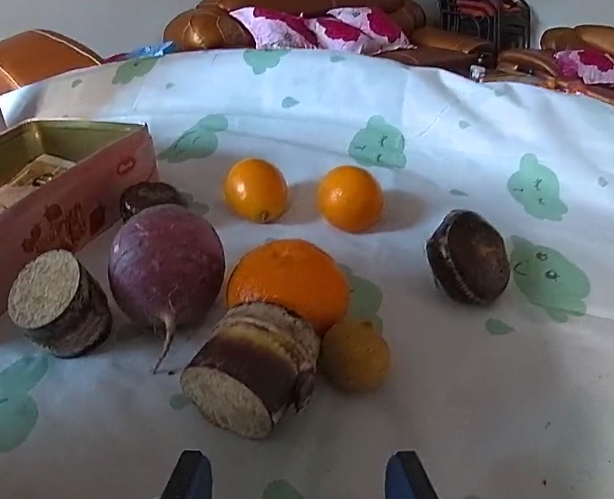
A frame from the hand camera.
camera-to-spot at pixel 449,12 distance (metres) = 3.616
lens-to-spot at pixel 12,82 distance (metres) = 1.128
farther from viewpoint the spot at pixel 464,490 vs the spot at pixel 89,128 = spot at pixel 89,128
